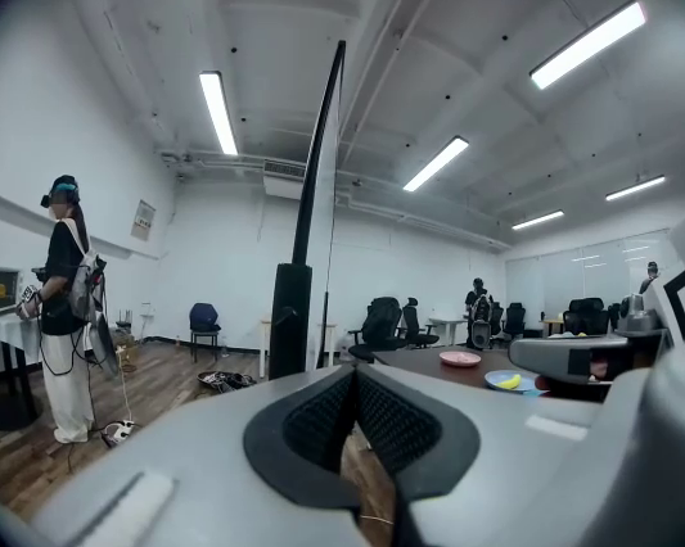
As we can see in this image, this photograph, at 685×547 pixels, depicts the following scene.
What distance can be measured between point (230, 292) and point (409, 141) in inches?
164.09

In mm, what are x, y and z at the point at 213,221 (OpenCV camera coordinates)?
(-2468, -985, 3309)

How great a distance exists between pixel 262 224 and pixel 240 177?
3.703ft

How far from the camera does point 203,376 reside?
1871 mm

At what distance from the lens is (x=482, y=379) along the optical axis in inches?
30.25

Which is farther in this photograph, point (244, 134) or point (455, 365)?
point (244, 134)

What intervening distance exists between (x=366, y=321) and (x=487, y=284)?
14.933 ft

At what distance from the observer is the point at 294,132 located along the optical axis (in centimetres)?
248.2

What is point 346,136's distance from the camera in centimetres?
279.1

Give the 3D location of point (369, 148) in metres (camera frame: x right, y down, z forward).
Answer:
(0.455, -2.236, 3.063)

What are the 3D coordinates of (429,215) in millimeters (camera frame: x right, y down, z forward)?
(2163, -1467, 4421)

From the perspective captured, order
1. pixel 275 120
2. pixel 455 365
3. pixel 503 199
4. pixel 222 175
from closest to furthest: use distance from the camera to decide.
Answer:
pixel 455 365 < pixel 275 120 < pixel 222 175 < pixel 503 199

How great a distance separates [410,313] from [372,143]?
3.409 m

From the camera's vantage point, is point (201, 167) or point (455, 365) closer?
point (455, 365)

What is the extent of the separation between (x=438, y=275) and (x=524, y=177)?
3.169m

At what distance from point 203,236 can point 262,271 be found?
1339 millimetres

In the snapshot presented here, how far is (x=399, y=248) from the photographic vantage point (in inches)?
167.63

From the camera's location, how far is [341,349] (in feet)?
12.057

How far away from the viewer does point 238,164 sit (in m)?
2.955

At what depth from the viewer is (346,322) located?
148.99 inches

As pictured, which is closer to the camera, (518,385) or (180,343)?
(518,385)

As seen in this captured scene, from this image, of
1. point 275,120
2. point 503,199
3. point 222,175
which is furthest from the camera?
point 503,199

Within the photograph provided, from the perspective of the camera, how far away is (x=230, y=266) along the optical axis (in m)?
3.334
